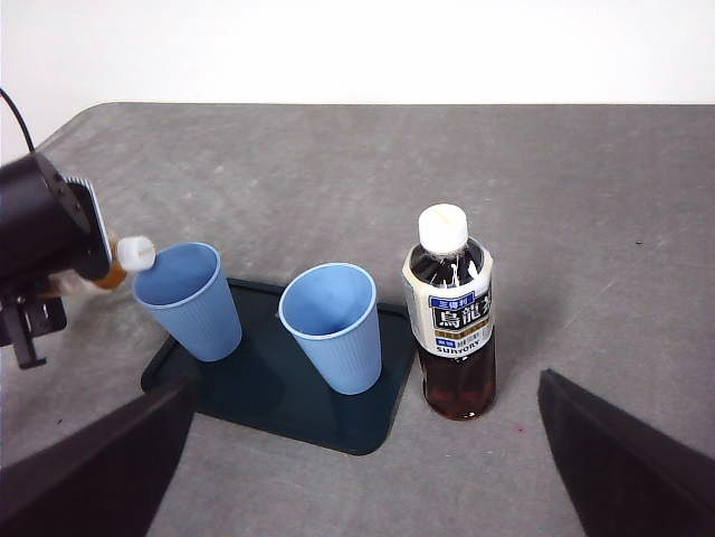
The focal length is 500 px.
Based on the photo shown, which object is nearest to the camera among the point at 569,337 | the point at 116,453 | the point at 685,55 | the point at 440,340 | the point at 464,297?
the point at 116,453

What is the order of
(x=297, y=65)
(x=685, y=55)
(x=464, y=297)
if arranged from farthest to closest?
(x=297, y=65), (x=685, y=55), (x=464, y=297)

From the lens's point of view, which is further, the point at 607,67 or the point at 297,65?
the point at 297,65

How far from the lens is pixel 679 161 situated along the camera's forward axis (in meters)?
0.617

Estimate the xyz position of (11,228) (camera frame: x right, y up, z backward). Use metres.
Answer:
(-0.238, 0.026, -0.340)

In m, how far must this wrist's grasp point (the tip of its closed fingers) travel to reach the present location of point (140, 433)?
0.051

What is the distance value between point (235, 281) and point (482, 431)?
0.332 m

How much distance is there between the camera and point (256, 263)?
62.6cm

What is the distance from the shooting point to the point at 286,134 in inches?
32.53

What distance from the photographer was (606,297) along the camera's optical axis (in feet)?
1.652

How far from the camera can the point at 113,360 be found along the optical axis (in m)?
0.555

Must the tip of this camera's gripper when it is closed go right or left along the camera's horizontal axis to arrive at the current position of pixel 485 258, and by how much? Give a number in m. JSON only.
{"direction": "right", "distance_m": 0.078}

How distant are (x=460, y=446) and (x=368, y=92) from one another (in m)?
0.609

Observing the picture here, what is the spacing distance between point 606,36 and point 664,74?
0.096 meters

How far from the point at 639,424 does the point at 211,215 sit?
2.231ft

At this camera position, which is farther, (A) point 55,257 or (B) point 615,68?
(B) point 615,68

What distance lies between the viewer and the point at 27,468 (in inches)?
3.13

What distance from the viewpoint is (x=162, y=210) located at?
0.736 m

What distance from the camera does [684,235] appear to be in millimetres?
538

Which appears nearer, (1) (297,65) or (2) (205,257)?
(2) (205,257)

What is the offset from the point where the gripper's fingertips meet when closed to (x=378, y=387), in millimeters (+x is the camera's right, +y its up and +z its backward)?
(10, -84, -350)

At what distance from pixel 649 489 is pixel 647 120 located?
0.727 meters

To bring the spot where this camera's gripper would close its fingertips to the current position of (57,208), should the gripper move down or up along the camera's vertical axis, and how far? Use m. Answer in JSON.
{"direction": "up", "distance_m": 0.070}

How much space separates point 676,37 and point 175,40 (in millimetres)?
766

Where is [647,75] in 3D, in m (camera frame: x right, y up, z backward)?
(0.380, 0.259, -0.685)

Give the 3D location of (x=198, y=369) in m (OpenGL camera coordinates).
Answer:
(-0.174, -0.107, -0.524)

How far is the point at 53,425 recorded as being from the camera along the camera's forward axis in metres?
0.510
